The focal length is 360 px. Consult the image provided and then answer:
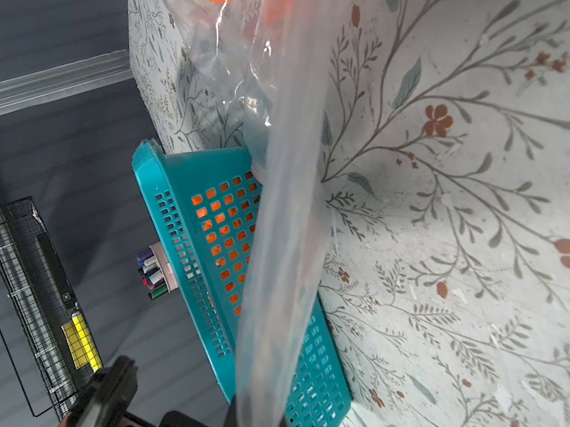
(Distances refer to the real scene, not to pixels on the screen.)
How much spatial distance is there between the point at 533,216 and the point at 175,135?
61.1cm

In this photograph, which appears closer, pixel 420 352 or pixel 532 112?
pixel 532 112

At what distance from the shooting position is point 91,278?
750mm

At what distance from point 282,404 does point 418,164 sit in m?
0.15

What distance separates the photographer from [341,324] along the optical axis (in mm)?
353

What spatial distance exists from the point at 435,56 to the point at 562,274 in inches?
4.00

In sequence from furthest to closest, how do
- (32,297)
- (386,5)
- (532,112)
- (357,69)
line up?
(32,297) > (357,69) > (386,5) > (532,112)

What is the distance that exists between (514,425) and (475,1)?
0.21 meters

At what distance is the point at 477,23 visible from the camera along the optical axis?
0.14 meters

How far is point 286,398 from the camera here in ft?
0.26

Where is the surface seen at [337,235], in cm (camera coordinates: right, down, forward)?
(4.2, 1.6, 29.8)

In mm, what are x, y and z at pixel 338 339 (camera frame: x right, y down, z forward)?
(53, 121, 374)

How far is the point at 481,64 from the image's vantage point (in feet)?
0.49

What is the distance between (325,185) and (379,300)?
0.09 metres

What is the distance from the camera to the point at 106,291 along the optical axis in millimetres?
761

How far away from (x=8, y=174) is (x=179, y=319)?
1.530ft

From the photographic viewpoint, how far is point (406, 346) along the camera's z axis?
0.27 m

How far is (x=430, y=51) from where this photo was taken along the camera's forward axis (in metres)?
0.17

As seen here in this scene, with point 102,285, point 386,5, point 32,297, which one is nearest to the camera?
point 386,5

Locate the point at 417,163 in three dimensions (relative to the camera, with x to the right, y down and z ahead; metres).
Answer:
(0.070, -0.025, 0.198)

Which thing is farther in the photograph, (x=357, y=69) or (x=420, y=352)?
(x=420, y=352)

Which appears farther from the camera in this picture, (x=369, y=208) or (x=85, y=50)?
(x=85, y=50)

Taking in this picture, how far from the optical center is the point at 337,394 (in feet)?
1.24
